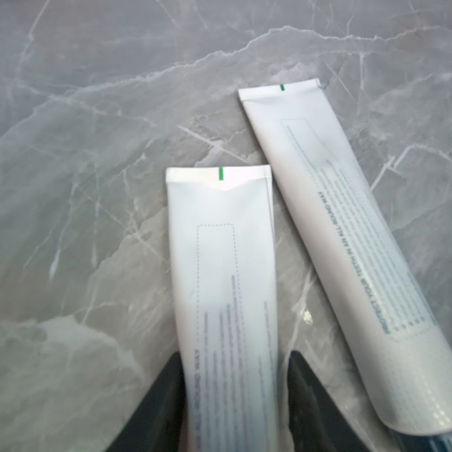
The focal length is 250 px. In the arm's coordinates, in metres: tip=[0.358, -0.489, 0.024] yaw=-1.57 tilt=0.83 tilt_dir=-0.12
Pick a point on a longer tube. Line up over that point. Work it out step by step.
Longer tube: at (353, 243)
Spot straight below the gripper: (240, 365)
Error right in the picture ≈ 0.047 m
Error up in the picture ≈ 0.043 m
Picture right, in the arm's axes = (cos(yaw), sin(yaw)) = (cos(-1.57), sin(-1.57)) = (0.001, -1.000)
Picture up, in the arm's axes = (-sin(yaw), cos(yaw)) = (1.000, 0.001)
Move = error right * picture right + error up * picture up = 0.047 * (0.001, -1.000) + 0.043 * (1.000, 0.001) = (0.043, -0.047) m
New position = tip + move = (0.358, -0.489) + (0.043, -0.047) = (0.401, -0.536) m
Distance to move = sqrt(0.043^2 + (-0.047)^2) = 0.064 m
Already lined up (within 0.02 m)? 0.064 >= 0.02, so no
